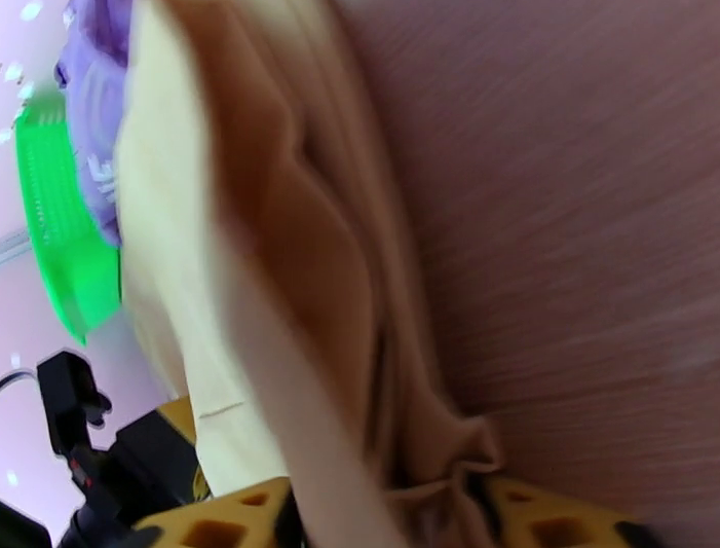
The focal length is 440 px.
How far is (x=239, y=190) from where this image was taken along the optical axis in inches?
3.43

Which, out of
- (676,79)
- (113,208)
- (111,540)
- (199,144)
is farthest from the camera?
(113,208)

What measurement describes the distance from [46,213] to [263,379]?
44.1 centimetres

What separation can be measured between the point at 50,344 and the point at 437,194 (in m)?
0.810

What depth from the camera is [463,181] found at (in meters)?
0.066

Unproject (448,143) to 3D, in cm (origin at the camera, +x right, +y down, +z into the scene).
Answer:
(1.4, -2.1, 6.5)

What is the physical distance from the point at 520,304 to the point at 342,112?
0.047 meters

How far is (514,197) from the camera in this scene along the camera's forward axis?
0.196 feet

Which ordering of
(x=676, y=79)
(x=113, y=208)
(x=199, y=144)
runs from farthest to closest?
(x=113, y=208)
(x=199, y=144)
(x=676, y=79)

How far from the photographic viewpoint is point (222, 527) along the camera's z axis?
0.224 ft

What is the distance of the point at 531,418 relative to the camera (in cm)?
7.1

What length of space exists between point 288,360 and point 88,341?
2.496ft

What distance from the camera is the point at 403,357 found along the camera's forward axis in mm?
81

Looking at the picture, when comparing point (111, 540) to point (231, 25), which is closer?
point (231, 25)

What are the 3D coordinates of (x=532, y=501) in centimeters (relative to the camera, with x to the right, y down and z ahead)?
(3.4, 4.5, 7.1)

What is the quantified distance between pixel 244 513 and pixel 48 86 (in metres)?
0.545

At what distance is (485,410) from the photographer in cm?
8.0

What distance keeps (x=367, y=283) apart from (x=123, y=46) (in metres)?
0.161

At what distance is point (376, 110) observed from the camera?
0.244 ft

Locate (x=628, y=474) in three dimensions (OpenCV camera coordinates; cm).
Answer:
(4.6, 3.5, 5.7)

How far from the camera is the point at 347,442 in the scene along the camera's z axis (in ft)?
0.238

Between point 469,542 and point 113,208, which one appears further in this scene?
point 113,208

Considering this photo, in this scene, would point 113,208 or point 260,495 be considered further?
point 113,208
